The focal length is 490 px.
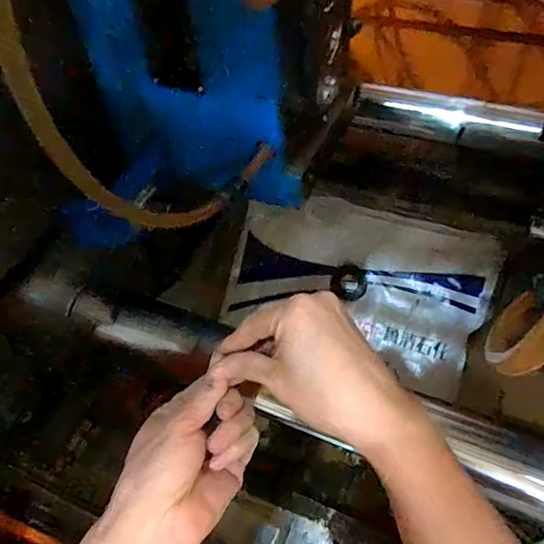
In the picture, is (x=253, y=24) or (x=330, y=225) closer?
(x=253, y=24)

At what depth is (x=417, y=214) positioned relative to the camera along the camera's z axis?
0.975 metres

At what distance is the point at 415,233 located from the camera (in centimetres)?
98.8

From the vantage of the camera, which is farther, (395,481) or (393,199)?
(393,199)

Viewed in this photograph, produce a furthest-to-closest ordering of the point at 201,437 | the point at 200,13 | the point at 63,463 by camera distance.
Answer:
1. the point at 63,463
2. the point at 200,13
3. the point at 201,437

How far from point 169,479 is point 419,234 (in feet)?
2.635

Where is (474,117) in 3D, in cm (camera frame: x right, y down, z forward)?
(29.5, -22.6, 71.8)

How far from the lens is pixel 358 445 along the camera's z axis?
27.6 centimetres

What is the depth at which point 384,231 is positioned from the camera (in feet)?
3.311

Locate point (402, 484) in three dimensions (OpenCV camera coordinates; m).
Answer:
(0.073, 0.119, 0.275)

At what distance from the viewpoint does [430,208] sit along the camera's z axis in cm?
95.8

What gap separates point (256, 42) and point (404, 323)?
68.2 centimetres

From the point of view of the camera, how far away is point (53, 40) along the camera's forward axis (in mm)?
419

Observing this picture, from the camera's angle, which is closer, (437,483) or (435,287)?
(437,483)

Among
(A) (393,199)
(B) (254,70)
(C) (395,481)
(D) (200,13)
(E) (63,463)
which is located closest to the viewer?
(C) (395,481)

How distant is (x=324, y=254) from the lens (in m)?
1.048

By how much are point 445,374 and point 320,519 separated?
527 mm

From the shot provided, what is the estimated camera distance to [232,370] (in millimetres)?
329

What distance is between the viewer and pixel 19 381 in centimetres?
52.4

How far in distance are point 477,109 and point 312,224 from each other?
40.3 centimetres

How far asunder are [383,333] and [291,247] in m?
0.261

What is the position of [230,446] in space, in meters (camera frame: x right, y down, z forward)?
(-0.027, 0.114, 0.321)

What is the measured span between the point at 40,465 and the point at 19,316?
19.0 cm
